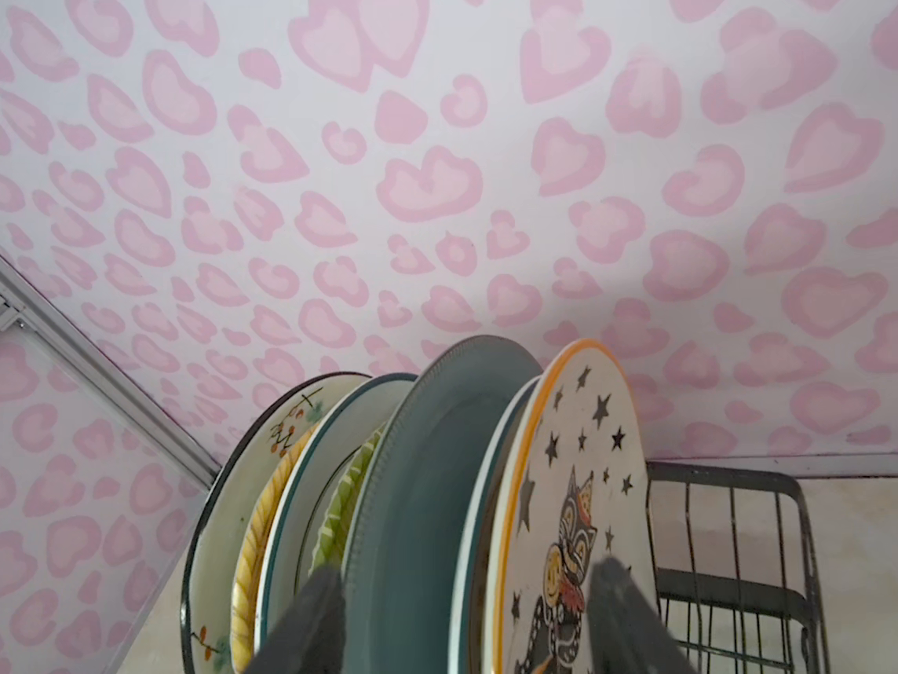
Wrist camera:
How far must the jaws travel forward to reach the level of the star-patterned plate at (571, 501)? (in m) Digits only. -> 0.120
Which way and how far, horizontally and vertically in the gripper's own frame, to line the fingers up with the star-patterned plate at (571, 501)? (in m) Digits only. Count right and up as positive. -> (0.056, -0.110)
